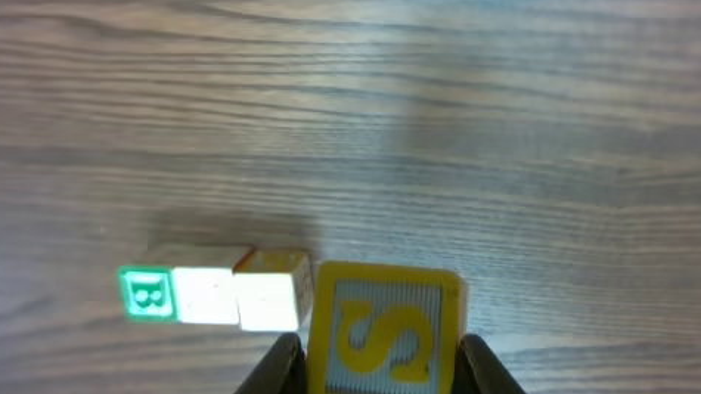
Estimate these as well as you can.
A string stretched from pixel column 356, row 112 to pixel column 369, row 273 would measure 139 mm.
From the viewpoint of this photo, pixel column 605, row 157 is 212 mm away.
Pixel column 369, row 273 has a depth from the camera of 101 mm.
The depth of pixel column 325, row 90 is 228 mm.
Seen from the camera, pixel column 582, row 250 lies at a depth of 227 mm.
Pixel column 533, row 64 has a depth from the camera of 207 mm.
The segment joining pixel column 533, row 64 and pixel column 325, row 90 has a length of 96 mm.
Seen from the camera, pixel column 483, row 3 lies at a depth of 204 mm.
